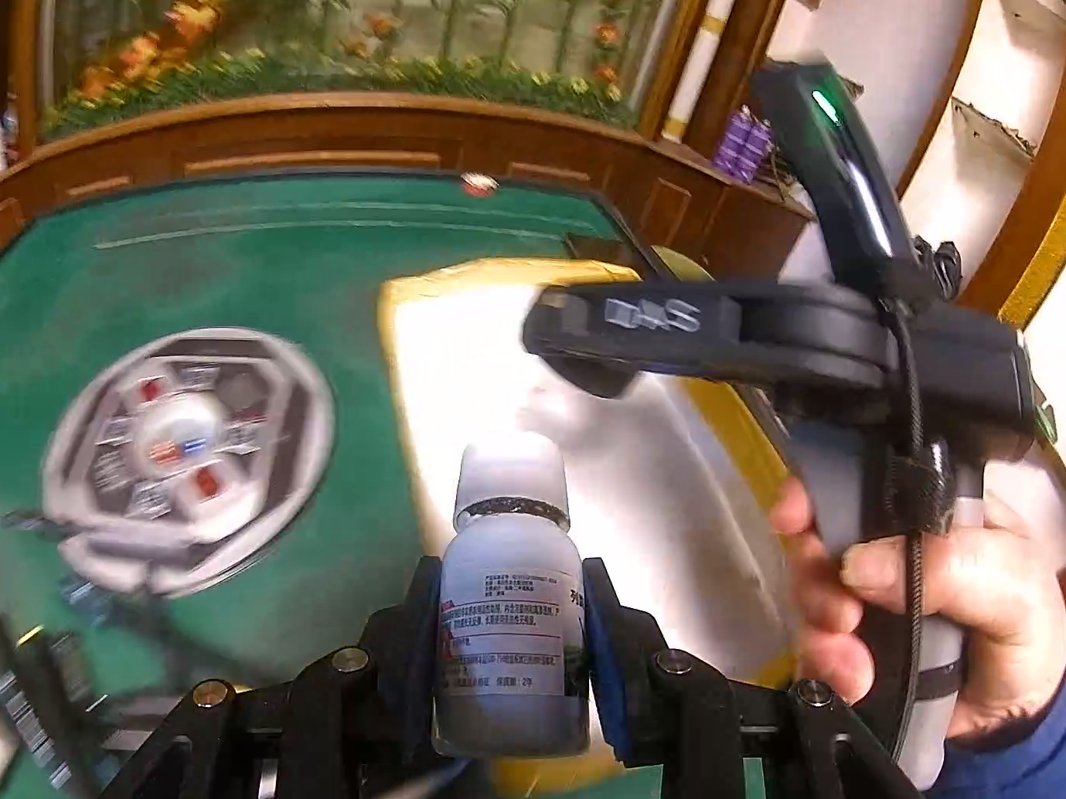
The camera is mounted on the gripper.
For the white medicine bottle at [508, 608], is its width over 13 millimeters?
yep

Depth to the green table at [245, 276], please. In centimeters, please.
31.0 centimeters

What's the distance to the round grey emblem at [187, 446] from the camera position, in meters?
0.210 meters

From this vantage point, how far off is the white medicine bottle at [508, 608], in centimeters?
9.1 centimeters

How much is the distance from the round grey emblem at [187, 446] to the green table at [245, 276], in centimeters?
16.8 centimeters

